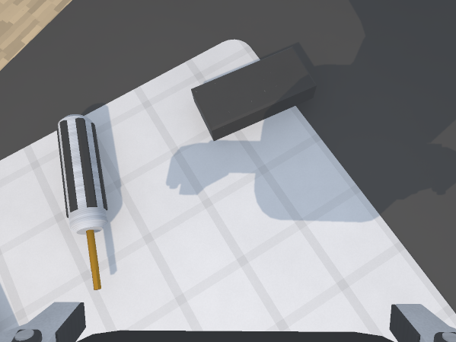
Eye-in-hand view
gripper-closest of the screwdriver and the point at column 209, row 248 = point at column 209, row 248
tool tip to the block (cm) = 13
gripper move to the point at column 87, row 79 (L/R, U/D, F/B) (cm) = 10 left; 9 up; 14 forward
